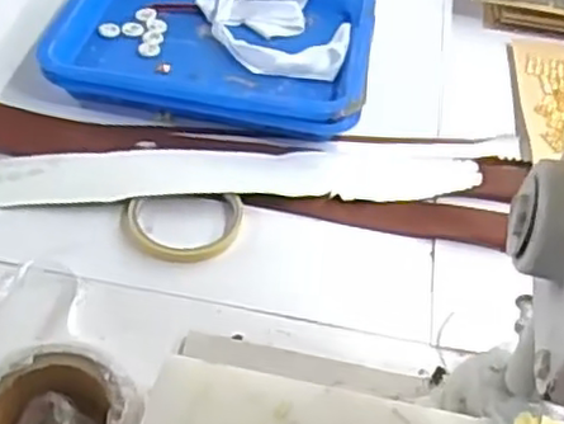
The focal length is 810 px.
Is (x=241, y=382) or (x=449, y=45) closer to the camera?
(x=241, y=382)

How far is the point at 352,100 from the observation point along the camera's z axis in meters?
0.68

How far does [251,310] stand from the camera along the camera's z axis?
0.58 m

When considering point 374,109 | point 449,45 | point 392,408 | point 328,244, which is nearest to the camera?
point 392,408

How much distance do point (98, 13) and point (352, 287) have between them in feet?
1.19

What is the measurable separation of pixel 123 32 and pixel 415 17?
301 mm

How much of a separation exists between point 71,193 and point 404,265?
0.26 m

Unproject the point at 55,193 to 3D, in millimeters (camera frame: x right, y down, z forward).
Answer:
(-174, -14, 625)

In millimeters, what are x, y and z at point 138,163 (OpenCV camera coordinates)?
(-115, -39, 654)

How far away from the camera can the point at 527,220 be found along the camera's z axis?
0.28 m

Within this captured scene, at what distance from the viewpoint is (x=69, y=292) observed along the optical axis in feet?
1.86

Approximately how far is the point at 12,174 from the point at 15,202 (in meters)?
0.03

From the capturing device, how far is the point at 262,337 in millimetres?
564

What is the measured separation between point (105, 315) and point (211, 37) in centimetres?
31.3

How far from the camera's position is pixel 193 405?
457 mm

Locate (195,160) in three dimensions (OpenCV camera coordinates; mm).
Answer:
(-70, -42, 660)

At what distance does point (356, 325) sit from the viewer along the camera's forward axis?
0.58 meters

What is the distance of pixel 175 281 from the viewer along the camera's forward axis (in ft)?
1.93

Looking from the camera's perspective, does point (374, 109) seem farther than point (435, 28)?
No

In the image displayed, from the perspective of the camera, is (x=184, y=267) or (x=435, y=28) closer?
(x=184, y=267)

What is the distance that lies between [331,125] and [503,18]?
27.8cm

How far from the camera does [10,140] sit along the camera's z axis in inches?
25.85

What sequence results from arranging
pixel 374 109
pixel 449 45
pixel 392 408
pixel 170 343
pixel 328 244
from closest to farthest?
pixel 392 408 < pixel 170 343 < pixel 328 244 < pixel 374 109 < pixel 449 45
